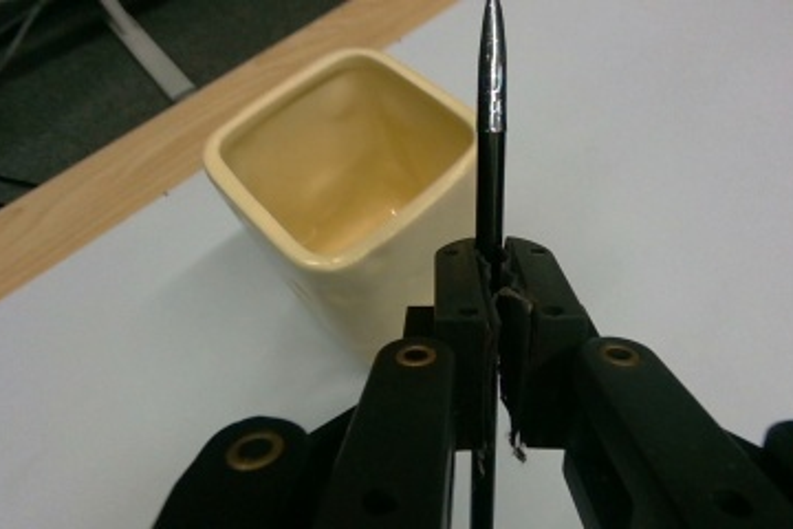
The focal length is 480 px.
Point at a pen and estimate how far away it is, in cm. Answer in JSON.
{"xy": [490, 122], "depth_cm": 10.2}
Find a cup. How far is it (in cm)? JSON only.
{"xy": [346, 188], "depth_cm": 24.1}
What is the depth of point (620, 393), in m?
0.07
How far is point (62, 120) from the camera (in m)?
1.28
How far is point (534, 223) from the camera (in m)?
0.28
